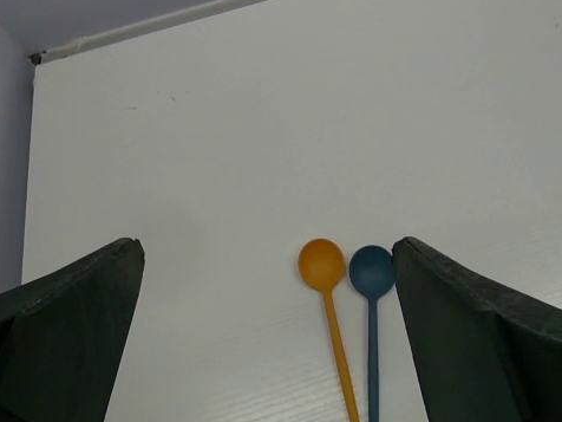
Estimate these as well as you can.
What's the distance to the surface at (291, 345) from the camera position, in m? 0.397 meters
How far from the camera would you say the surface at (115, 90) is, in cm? 58.1 centimeters
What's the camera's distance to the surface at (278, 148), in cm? 49.9 centimeters
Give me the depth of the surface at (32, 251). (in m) 0.481 meters
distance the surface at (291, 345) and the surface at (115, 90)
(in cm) 39.2 centimeters
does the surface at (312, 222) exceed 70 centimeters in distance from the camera Nope
